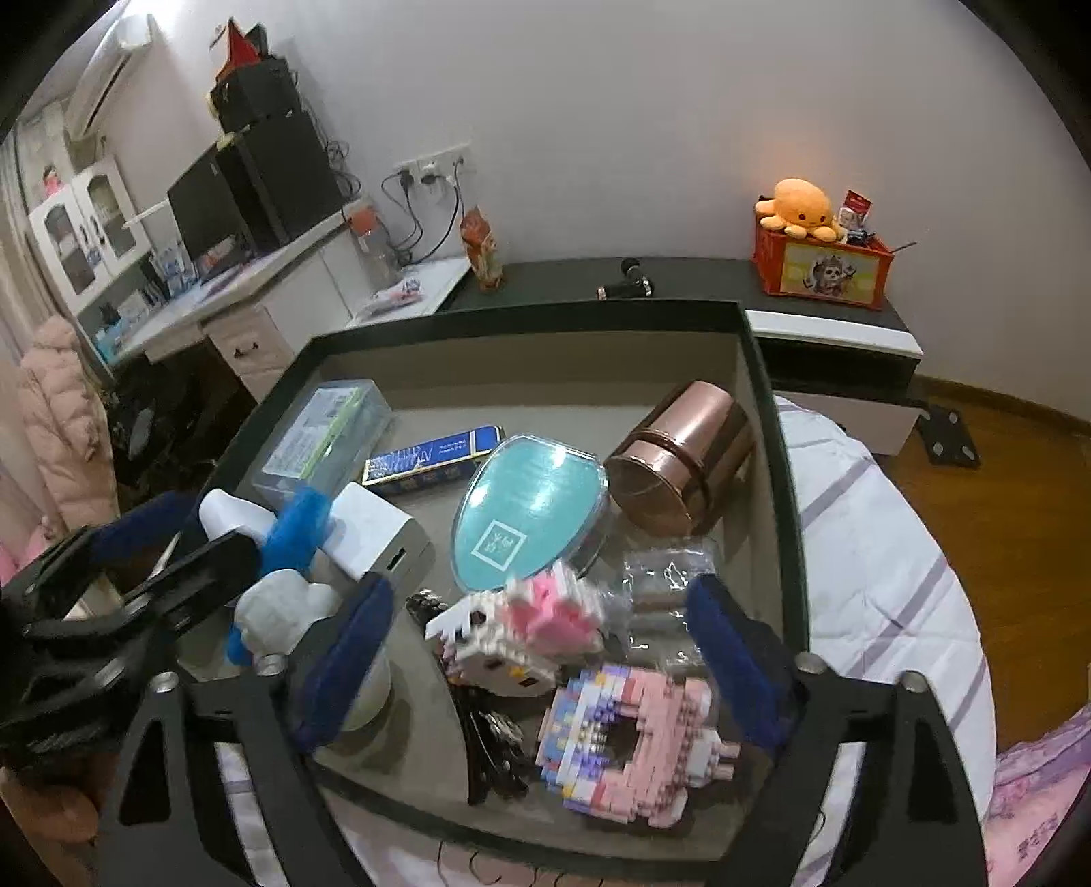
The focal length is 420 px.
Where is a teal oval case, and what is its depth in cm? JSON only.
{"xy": [524, 512], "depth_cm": 15.8}
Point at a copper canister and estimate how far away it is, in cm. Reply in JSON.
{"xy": [680, 464], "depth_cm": 15.0}
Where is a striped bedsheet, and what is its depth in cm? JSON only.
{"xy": [873, 545], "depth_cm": 14.5}
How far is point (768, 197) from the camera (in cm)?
79.4
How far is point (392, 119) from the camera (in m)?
0.823
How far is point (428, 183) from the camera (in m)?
0.973
